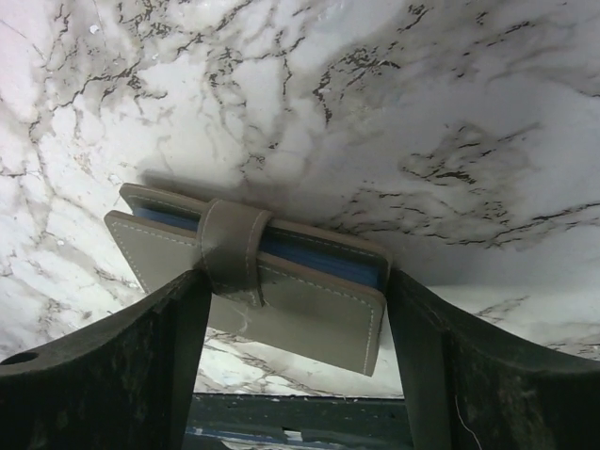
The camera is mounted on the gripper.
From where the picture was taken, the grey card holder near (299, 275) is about 5 in away.
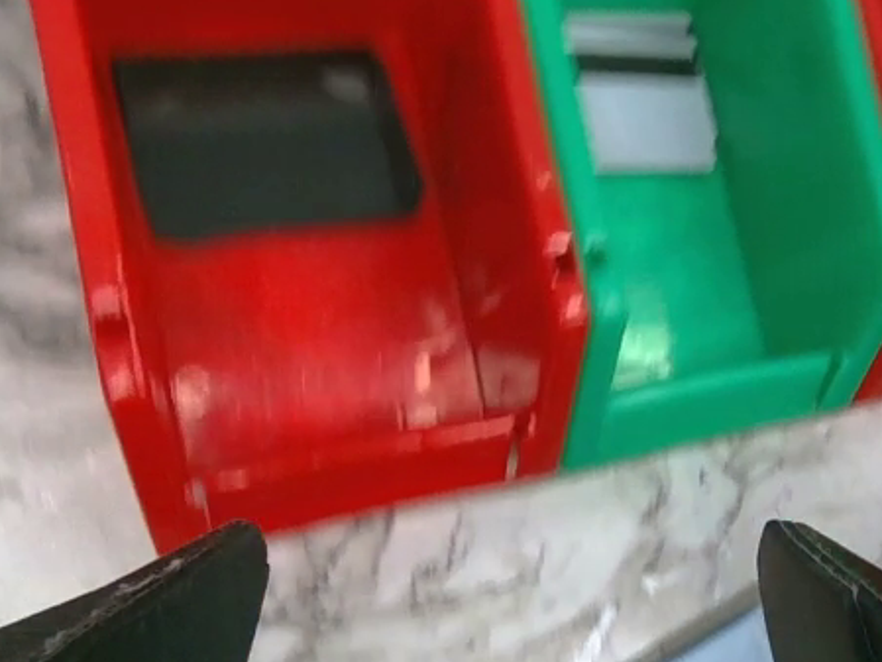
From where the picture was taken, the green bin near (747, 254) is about 13 in away.
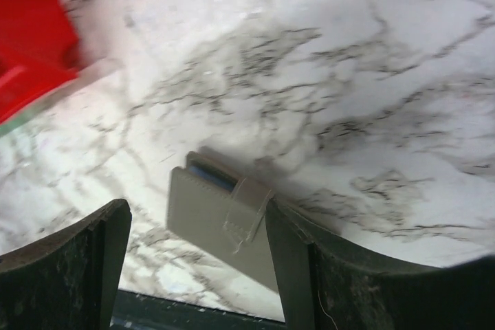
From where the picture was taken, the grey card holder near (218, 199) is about 7 in away.
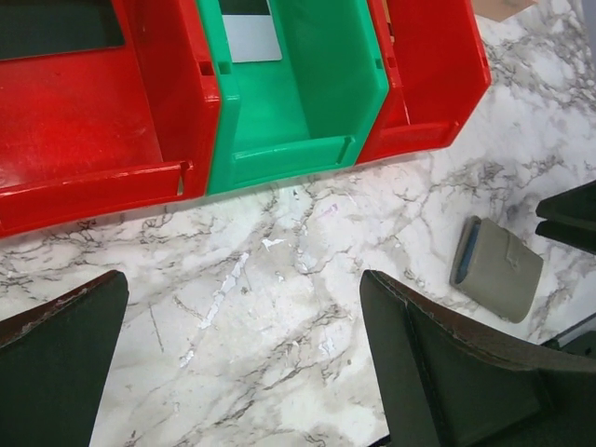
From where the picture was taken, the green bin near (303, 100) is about 12 in away.
